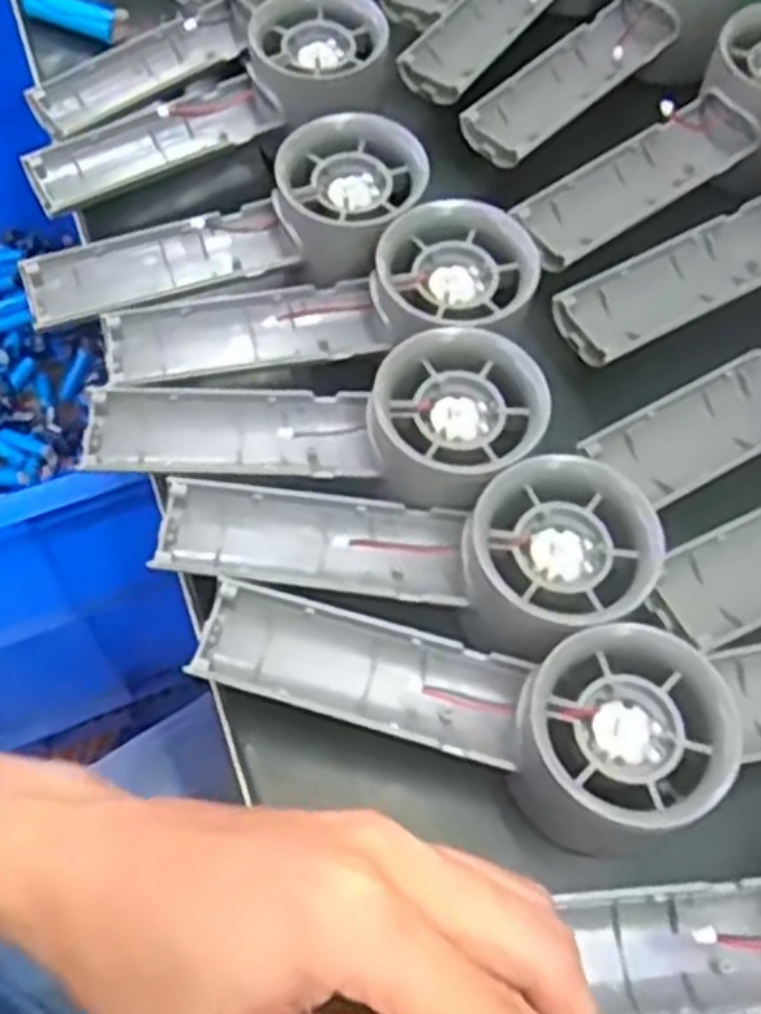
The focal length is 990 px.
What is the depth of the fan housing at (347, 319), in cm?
37.0
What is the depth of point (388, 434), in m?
0.33
